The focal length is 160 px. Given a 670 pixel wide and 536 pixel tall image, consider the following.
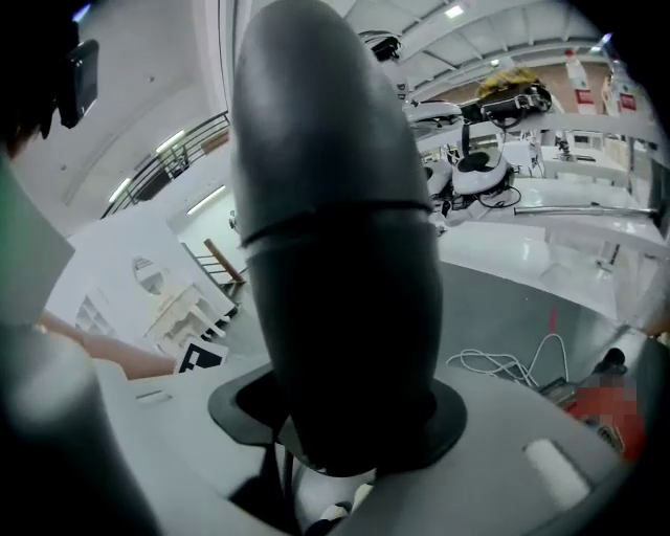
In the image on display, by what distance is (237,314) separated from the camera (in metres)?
2.08

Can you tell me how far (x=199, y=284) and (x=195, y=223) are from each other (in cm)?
288.0

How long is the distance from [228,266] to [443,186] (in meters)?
3.92

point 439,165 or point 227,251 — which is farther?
point 227,251

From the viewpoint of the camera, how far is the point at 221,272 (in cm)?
320.2

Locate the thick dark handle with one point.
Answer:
[336,208]

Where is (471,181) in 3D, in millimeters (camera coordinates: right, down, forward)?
(657, -435, 556)

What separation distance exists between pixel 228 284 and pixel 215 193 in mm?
2486

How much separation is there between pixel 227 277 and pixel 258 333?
2599mm

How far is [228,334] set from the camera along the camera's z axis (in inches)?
67.68

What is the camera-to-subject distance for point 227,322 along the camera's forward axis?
2019 millimetres

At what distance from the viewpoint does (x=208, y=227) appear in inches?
140.13

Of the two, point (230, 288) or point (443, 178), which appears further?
point (230, 288)

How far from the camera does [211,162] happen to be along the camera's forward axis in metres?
2.62

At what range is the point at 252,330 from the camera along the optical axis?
5.016 feet

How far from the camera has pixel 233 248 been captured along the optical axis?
3.93 m

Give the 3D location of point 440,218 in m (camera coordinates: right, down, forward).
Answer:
(0.597, -0.306, 0.774)
